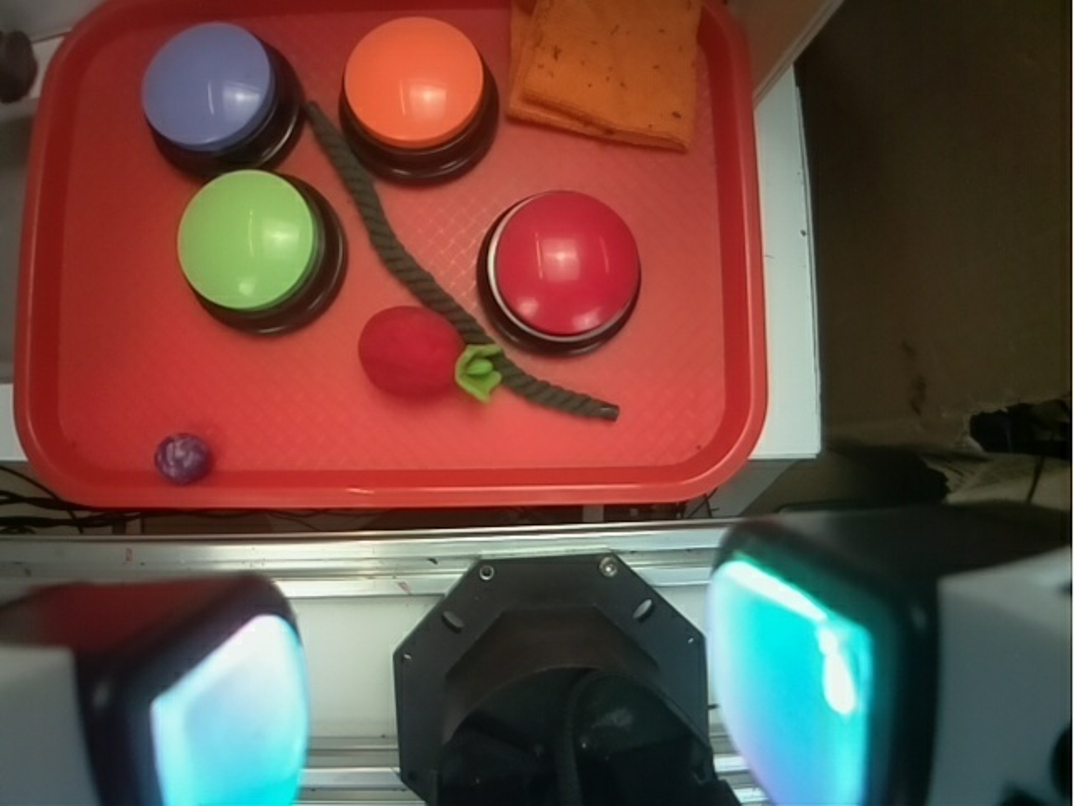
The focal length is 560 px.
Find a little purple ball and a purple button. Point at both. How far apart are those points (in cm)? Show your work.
Little purple ball: at (183, 455), depth: about 27.4 cm
Purple button: at (208, 88), depth: about 26.7 cm
Difference in the image plane: about 18.7 cm
Depth difference = 27.4 - 26.7 = 0.7 cm
Total distance = sqrt(difference in the image plane^2 + depth difference^2) = sqrt(18.7^2 + 0.7^2) = 18.7 cm
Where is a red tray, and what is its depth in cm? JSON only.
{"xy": [739, 252], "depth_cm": 30.2}
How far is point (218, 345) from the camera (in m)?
0.296
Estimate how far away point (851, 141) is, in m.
0.313
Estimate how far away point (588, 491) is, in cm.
29.0
